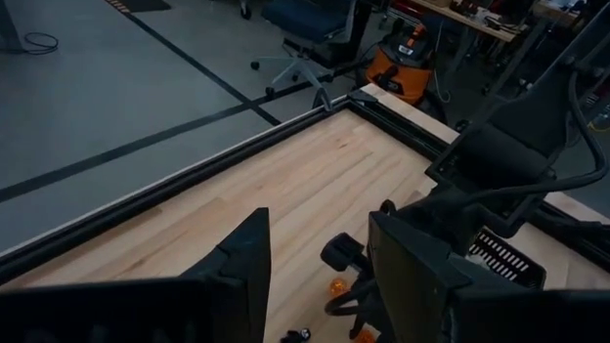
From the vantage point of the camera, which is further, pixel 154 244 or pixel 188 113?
pixel 188 113

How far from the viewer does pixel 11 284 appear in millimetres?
335

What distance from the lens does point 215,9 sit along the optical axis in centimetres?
352.0

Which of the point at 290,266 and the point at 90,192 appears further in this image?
the point at 90,192

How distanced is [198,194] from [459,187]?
0.363 m

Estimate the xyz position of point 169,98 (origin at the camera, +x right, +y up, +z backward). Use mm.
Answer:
(-905, 490, -2114)

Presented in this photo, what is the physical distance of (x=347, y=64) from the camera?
3.130 m

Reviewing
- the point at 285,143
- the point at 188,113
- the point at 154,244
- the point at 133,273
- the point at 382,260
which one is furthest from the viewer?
the point at 188,113

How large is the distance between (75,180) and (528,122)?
5.697 ft

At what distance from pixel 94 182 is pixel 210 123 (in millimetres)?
749

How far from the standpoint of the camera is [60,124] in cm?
170.1

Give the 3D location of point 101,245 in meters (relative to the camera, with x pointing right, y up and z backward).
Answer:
(-0.252, -0.092, -0.389)

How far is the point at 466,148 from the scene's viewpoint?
27.5cm

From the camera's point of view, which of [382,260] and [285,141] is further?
[285,141]

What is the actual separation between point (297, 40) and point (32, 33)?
192.1cm

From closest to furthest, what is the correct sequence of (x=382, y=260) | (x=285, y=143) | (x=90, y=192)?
(x=382, y=260), (x=285, y=143), (x=90, y=192)

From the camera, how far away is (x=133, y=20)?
2.853m

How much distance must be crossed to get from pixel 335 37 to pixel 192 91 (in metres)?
1.117

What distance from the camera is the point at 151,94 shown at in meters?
2.091

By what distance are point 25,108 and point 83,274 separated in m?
1.920

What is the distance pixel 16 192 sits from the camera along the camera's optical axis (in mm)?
1349

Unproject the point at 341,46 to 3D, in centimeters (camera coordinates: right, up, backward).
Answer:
(34.0, 116.5, -294.3)

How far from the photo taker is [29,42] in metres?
2.201
